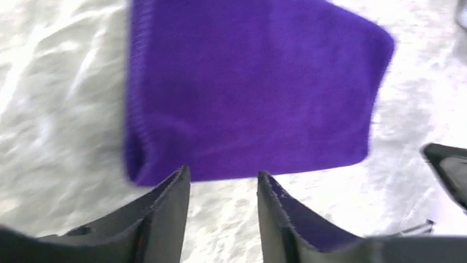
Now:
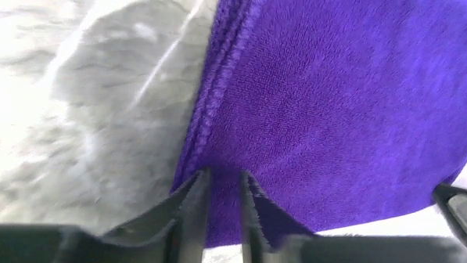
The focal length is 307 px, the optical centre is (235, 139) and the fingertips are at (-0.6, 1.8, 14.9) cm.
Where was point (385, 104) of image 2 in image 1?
[273, 78]
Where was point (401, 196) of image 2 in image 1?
[314, 151]
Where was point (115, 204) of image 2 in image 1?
[70, 167]
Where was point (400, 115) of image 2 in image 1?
[290, 86]
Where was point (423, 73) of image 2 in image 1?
[298, 52]
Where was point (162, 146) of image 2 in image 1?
[98, 122]
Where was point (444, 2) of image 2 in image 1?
[294, 0]
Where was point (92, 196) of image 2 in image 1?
[52, 162]
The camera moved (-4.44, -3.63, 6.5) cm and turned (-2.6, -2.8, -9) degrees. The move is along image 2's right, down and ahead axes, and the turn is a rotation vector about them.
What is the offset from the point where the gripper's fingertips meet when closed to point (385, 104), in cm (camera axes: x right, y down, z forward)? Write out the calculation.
In image 1: (273, 78)
Lens distortion: small
Corrected for the turn = (273, 78) rotated by (2.6, 2.8, 9) degrees = (299, 71)
Disparity in x = 299 - 385 = -86 px
Pixels from centre = 299 - 235 = 64 px
Depth = (focal length · move right - pixels from centre · move ahead) / disparity = (307 · (-4.44) - 64 · 6.5) / (-86) = (-1363.08 - 416) / (-86) = -1779.08 / (-86) = 20.7 cm
Right of the camera = (x - centre x) · depth / focal length = (385 - 235) · 20.7 / 307 = 10.1 cm
Down from the camera = (y - centre y) · depth / focal length = (104 - 139) · 20.7 / 307 = -2.4 cm
From the fingertips = (right, down, depth) - fingertips = (10.1, -2.4, 20.7) - (-0.6, 1.8, 14.9) = (10.7, -4.2, 5.8) cm
Between the fingers? no
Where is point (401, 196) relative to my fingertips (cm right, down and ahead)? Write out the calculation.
In image 1: (314, 151)
Lens distortion: small
Corrected for the turn = (314, 151) rotated by (2.6, 2.8, 9) degrees = (328, 151)
Disparity in x = 328 - 401 = -73 px
Pixels from centre = 328 - 235 = 93 px
Depth = (focal length · move right - pixels from centre · move ahead) / disparity = (307 · (-4.44) - 93 · 6.5) / (-73) = (-1363.08 - 604.5) / (-73) = -1967.58 / (-73) = 27.0 cm
Right of the camera ≈ 14.8 cm
Down from the camera ≈ 5.0 cm
From the fingertips = (right, down, depth) - fingertips = (14.8, 5.0, 27.0) - (-0.6, 1.8, 14.9) = (15.4, 3.2, 12.1) cm
Between the fingers? no
